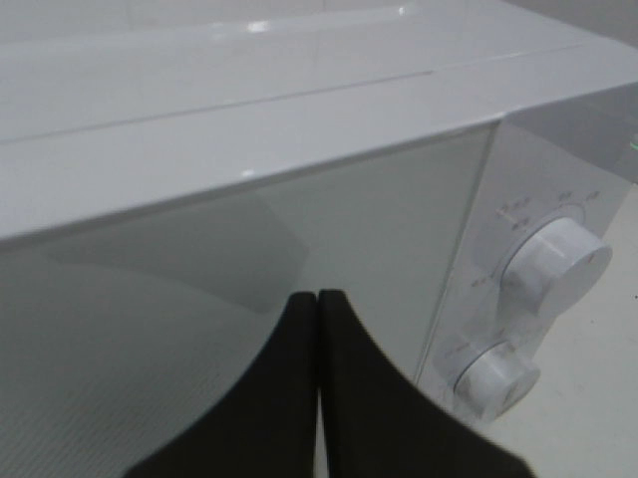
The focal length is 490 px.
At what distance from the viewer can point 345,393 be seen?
7.6cm

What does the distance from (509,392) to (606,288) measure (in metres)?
0.292

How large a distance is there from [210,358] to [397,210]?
6.3cm

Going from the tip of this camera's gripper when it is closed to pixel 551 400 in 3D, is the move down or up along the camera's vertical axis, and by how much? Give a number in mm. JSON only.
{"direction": "down", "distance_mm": 104}

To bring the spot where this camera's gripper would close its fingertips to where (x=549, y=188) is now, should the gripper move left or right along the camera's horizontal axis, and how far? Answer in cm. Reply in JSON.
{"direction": "right", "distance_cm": 8.3}

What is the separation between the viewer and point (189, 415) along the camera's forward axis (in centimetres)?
13.3

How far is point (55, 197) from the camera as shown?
94mm

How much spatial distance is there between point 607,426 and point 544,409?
4.3 cm

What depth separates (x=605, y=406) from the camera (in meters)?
0.365

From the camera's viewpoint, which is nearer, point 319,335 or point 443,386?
point 319,335

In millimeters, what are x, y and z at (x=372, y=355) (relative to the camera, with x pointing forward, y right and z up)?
(88, 10, -25)

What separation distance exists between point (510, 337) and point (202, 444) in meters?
0.216

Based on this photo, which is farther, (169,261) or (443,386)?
(443,386)

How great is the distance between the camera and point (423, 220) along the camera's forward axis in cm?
14.4

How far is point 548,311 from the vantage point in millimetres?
189

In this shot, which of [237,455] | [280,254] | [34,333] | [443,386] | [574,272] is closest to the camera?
[237,455]

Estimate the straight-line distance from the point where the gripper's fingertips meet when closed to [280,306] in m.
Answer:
0.015

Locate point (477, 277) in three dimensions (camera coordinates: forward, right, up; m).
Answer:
(0.185, 0.060, -0.022)

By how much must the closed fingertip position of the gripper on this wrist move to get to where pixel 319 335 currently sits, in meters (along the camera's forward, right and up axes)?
(-0.021, 0.001, 0.008)

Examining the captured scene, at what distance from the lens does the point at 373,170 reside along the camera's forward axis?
0.122 metres

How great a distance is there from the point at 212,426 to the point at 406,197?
8.4 centimetres

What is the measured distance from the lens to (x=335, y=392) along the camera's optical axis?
7.7 centimetres

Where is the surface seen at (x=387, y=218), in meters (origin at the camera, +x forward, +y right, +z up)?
(0.135, 0.019, 0.000)

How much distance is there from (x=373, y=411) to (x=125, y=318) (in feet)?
0.198

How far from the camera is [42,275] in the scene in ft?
0.301

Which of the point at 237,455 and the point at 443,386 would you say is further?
the point at 443,386

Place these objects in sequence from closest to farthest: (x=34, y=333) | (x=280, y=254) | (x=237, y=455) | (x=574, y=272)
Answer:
(x=237, y=455) < (x=34, y=333) < (x=280, y=254) < (x=574, y=272)
